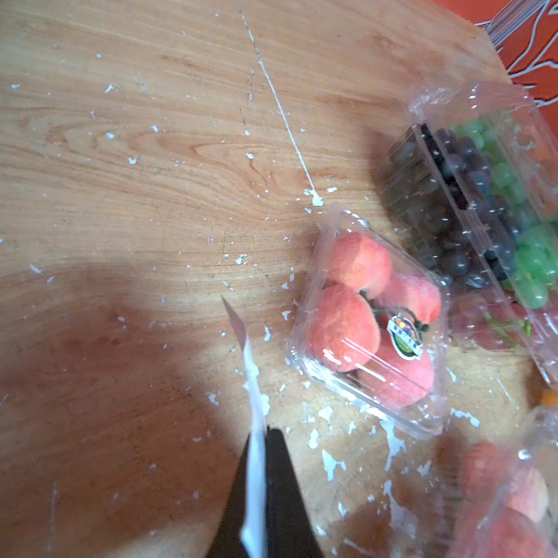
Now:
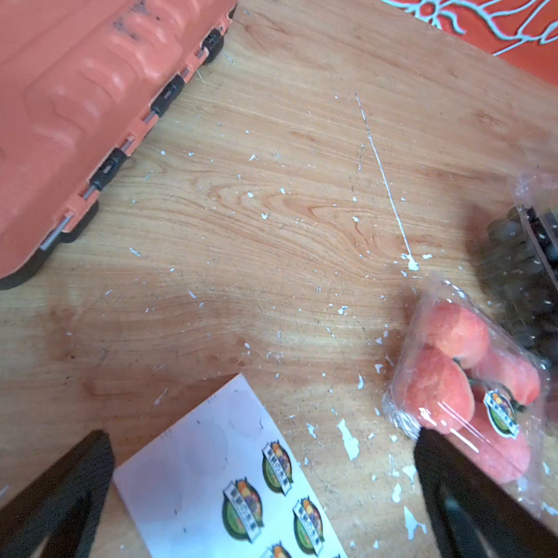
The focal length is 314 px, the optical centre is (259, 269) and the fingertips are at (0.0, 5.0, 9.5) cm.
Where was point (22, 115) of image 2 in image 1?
out of view
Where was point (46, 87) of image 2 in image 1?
out of view
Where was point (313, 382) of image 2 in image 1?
[210, 345]
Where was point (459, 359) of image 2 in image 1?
[364, 290]
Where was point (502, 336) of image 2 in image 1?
[405, 260]
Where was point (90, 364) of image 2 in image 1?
out of view
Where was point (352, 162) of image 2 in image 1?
[242, 91]
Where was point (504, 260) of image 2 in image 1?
[404, 183]
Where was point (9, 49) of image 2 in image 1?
out of view
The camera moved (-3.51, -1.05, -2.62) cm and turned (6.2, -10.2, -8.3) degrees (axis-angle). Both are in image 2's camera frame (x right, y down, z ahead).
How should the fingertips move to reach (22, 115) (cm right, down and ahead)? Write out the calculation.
In image 1: out of view, so can't triangulate
Depth by eye ≈ 12.4 cm
Right of the camera ≈ -9.4 cm
Down from the camera ≈ -5.7 cm
From the fingertips = (right, down, depth) - fingertips = (-9.4, -5.7, 12.4) - (0.0, 5.0, 9.5) = (-9.4, -10.7, 2.9) cm
Between the fingers? no
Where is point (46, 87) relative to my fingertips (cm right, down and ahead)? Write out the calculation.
In image 1: out of view, so can't triangulate
Depth by eye ≈ 13.2 cm
Right of the camera ≈ -9.0 cm
Down from the camera ≈ -7.2 cm
From the fingertips = (right, down, depth) - fingertips = (-9.0, -7.2, 13.2) - (0.0, 5.0, 9.5) = (-9.0, -12.2, 3.7) cm
Between the fingers? no
